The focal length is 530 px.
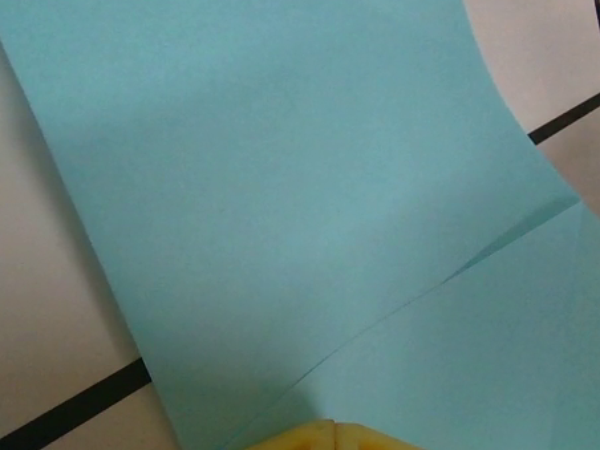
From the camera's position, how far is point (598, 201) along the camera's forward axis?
159 mm

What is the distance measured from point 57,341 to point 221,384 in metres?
0.03

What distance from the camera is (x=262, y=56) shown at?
0.09 meters

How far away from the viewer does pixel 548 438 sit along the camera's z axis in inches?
5.37

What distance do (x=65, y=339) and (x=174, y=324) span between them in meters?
0.01

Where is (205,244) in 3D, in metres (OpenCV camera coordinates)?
(-0.015, 0.003, 0.082)

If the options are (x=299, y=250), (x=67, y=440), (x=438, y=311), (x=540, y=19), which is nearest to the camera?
(x=67, y=440)

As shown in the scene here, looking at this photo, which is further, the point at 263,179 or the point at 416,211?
the point at 416,211

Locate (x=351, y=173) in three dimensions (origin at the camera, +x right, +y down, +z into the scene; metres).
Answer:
(0.010, -0.010, 0.100)

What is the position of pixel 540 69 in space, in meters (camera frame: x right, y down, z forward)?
(0.065, -0.042, 0.142)

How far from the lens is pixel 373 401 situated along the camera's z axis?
3.93 inches

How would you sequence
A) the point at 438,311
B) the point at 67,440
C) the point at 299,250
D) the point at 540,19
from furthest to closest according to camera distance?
the point at 540,19 → the point at 438,311 → the point at 299,250 → the point at 67,440

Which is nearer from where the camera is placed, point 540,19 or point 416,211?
point 416,211

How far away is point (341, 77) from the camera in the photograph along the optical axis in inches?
3.95

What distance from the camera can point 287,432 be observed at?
0.278ft

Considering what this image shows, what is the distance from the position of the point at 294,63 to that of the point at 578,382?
0.404 ft

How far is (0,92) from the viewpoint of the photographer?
0.07 metres

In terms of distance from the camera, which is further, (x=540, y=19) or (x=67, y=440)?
(x=540, y=19)

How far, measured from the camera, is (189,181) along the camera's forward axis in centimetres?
8.1

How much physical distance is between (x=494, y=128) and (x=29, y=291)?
0.351ft

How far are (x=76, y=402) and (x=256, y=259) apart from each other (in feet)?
0.11

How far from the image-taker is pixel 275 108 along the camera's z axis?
9.1cm
